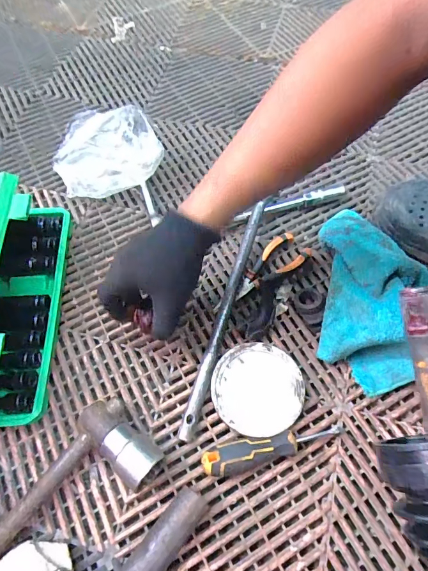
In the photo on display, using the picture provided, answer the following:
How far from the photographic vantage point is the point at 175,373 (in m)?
0.44

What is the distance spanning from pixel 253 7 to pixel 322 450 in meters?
0.87

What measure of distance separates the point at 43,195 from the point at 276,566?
56.1 cm

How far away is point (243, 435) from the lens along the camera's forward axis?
0.39 metres

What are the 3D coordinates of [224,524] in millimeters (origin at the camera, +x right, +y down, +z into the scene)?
(11, 238, 364)

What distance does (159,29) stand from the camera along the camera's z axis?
2.496ft

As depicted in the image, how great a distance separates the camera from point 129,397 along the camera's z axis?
16.77 inches

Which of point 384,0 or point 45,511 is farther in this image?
point 45,511

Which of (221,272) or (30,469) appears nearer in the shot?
(30,469)

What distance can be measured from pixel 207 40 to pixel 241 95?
182 mm

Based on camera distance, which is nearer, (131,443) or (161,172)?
(131,443)

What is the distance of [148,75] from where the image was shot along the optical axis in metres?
0.69

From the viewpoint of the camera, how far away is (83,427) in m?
0.38

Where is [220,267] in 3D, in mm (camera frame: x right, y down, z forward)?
(8, -24, 504)

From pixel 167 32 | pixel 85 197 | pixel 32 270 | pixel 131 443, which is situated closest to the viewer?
pixel 131 443

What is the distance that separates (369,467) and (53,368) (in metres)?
0.37

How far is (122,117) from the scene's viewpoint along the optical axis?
52.8cm

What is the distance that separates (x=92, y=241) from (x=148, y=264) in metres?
0.22

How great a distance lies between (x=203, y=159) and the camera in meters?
0.59

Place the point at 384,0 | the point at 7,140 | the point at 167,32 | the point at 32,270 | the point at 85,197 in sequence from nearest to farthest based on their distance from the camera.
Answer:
the point at 384,0 < the point at 32,270 < the point at 85,197 < the point at 7,140 < the point at 167,32

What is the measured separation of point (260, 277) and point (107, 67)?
53.3 centimetres

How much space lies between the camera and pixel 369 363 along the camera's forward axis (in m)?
0.42

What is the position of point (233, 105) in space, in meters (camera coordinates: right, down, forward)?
(0.034, -0.319, 0.646)
